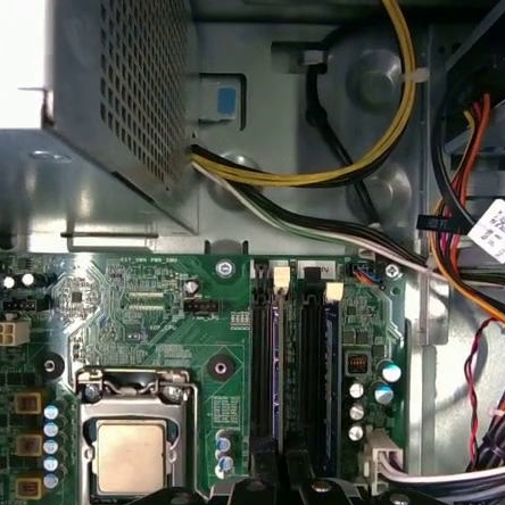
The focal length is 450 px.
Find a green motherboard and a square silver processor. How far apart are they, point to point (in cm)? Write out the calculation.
Green motherboard: at (67, 386), depth ~ 19.4 cm
Square silver processor: at (131, 446), depth ~ 19.0 cm
Gap in the image plane ~ 3.8 cm
Depth gap = 19.4 - 19.0 = 0.4 cm
Total distance = sqrt(gap in the image plane**2 + depth gap**2) = sqrt(3.8**2 + 0.4**2) = 3.8 cm
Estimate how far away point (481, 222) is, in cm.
12.1
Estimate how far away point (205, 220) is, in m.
0.206
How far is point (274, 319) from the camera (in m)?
0.189
